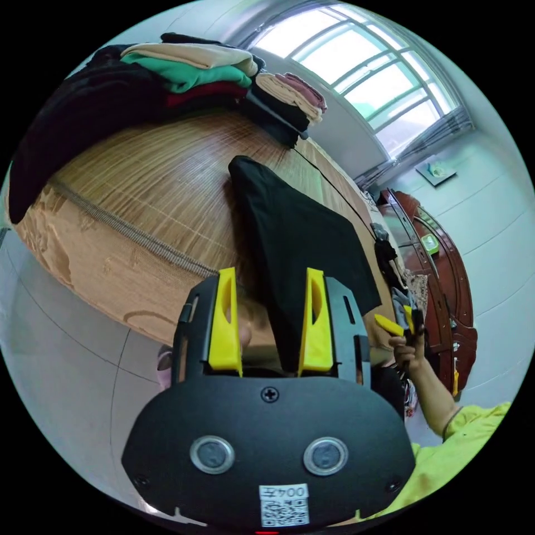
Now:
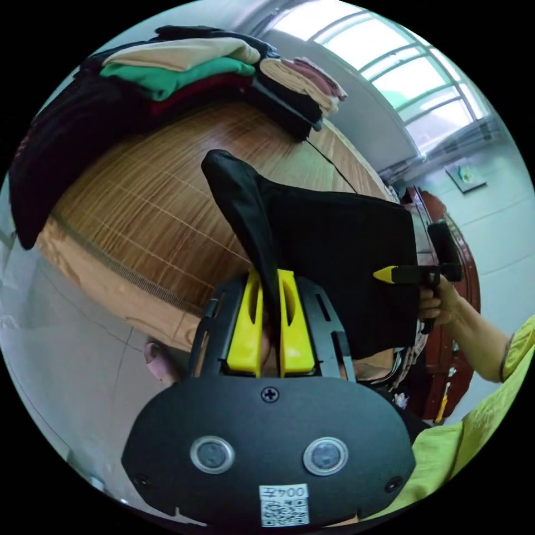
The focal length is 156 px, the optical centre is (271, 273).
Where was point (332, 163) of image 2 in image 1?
[318, 169]
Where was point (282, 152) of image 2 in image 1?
[277, 156]
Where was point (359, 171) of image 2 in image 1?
[339, 178]
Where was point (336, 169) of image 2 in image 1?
[322, 174]
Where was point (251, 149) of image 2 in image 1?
[254, 149]
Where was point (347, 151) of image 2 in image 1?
[325, 160]
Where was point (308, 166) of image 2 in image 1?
[300, 169]
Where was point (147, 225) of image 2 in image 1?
[171, 190]
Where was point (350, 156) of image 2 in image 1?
[328, 165]
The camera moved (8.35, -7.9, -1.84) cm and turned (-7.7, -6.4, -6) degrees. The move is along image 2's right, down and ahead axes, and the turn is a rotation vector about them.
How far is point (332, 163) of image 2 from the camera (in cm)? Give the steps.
In image 1: (318, 169)
Lens distortion: too large to triangulate
Estimated depth: about 60.7 cm
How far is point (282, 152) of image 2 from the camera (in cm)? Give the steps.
In image 1: (277, 156)
Lens distortion: too large to triangulate
Estimated depth: about 41.3 cm
